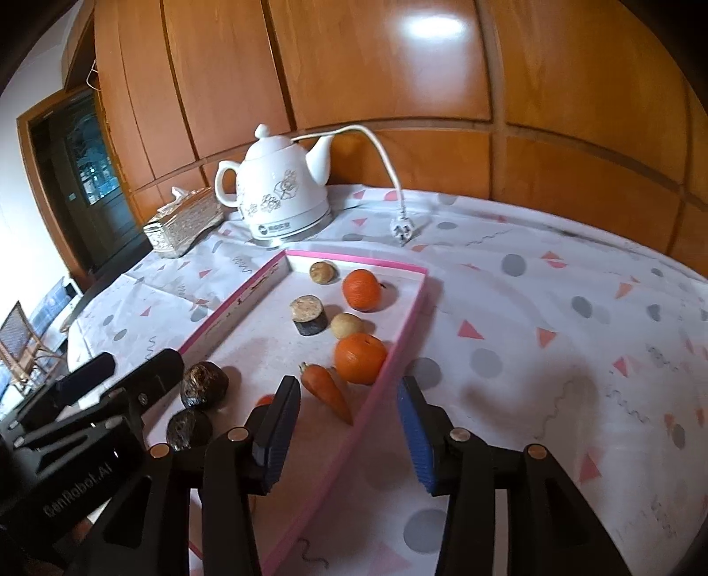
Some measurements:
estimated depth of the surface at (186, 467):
6.3 cm
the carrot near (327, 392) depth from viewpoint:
18.7 cm
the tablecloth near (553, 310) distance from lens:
23.1 cm
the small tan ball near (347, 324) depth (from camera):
22.8 cm
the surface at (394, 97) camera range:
33.7 cm
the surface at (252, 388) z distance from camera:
21.8 cm
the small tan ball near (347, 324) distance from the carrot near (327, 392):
6.3 cm
